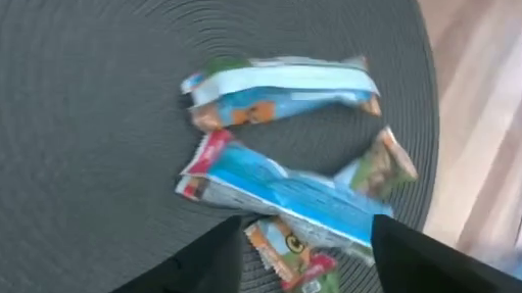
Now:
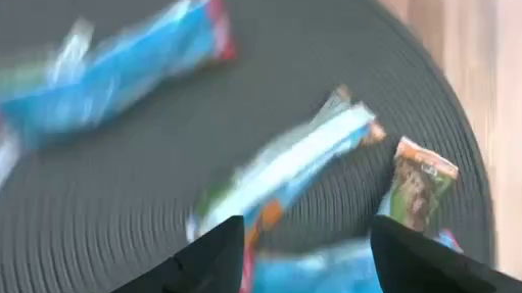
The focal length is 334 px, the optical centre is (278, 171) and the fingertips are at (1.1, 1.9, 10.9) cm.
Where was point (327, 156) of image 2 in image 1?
[331, 94]
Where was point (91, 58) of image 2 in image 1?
out of view
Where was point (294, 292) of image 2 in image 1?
[254, 176]
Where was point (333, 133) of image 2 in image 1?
[346, 78]
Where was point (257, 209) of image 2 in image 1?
[254, 100]
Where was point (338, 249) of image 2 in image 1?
[302, 172]
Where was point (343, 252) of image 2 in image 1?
[305, 174]
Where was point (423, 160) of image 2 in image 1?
[395, 152]
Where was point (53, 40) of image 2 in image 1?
out of view
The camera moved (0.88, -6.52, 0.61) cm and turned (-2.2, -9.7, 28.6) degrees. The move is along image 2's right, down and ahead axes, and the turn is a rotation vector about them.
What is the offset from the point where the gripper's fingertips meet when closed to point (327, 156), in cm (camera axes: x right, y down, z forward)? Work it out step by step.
Same point in image 1: (331, 94)
Lens distortion: small
Without the rotation = (331, 94) rotated by (2.2, 9.7, -28.6) degrees = (340, 47)
Disparity in y = 47 - 156 = -109 px
Pixels from centre = 47 - 171 = -124 px
Depth = (focal length * move down - pixels from centre * move ahead) / disparity = (334 * (-6.52) - (-124) * 0.61) / (-109) = (-2177.68 - (-75.64)) / (-109) = -2102.04 / (-109) = 19.3 cm
Right of the camera = (x - centre x) * depth / focal length = (327 - 278) * 19.3 / 334 = 2.8 cm
Down from the camera = (y - centre y) * depth / focal length = (156 - 171) * 19.3 / 334 = -0.9 cm
From the fingertips = (right, down, depth) - fingertips = (2.8, -0.9, 19.3) - (1.1, 1.9, 10.9) = (1.7, -2.8, 8.4) cm
Is that point where the fingertips would close? no
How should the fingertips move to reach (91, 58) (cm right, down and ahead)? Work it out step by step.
Same point in image 1: out of view, so can't triangulate
Depth ~ 16.2 cm
Right of the camera = (x - centre x) * depth / focal length = (91 - 278) * 16.2 / 334 = -9.1 cm
Down from the camera = (y - centre y) * depth / focal length = (58 - 171) * 16.2 / 334 = -5.5 cm
From the fingertips = (right, down, depth) - fingertips = (-9.1, -5.5, 16.2) - (1.1, 1.9, 10.9) = (-10.2, -7.4, 5.3) cm
Is that point where the fingertips would close? no
